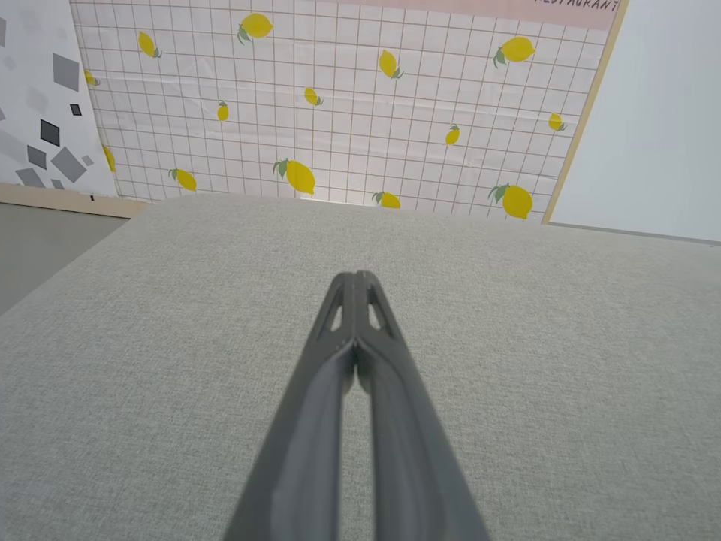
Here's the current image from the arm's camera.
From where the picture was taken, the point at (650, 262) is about 0.434m away.
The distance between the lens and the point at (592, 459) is 0.232m.
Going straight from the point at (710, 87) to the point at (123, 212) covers 1.744m.
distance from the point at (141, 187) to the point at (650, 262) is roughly 1.217m
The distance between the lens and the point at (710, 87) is 0.981m.
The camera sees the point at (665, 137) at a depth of 1.061m.
